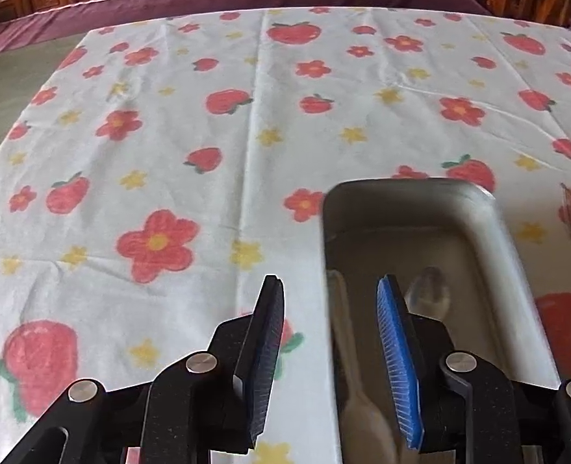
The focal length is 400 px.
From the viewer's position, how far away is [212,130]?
0.393 metres

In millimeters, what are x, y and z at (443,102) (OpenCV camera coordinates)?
(177, -144, 409)

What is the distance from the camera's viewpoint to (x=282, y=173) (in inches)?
13.73

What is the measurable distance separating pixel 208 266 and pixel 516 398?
0.248 m

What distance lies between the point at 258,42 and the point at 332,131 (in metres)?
0.228

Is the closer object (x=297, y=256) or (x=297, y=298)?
(x=297, y=298)

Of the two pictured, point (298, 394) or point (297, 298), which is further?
point (297, 298)

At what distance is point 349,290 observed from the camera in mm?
272

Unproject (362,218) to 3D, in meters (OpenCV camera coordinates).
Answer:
(0.056, -0.010, 0.288)

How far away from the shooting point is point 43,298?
278mm

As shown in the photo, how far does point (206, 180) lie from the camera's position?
0.349m

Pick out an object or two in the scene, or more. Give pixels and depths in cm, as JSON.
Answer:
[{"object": "metal tray", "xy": [512, 266], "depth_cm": 21.9}]

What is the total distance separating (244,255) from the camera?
29.8cm

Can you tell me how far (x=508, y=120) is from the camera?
0.387m

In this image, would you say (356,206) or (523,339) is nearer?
(523,339)

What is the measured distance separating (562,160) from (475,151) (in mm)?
104

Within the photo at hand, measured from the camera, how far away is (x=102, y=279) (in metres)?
0.289

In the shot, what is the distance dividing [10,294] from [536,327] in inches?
15.14
